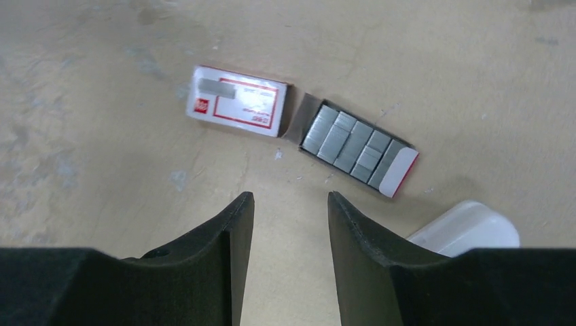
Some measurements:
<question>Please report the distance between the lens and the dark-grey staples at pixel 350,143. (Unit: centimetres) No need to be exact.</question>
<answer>approx. 20 cm</answer>
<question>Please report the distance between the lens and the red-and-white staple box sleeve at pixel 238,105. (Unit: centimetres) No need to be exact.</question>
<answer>approx. 20 cm</answer>
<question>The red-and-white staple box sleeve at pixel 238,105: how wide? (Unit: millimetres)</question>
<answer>approx. 36 mm</answer>
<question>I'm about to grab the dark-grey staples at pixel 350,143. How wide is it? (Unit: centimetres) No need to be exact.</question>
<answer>approx. 4 cm</answer>
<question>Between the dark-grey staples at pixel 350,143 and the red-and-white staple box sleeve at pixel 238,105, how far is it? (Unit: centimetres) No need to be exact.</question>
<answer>approx. 8 cm</answer>
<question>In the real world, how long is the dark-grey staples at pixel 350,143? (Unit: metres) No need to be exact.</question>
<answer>approx. 0.06 m</answer>
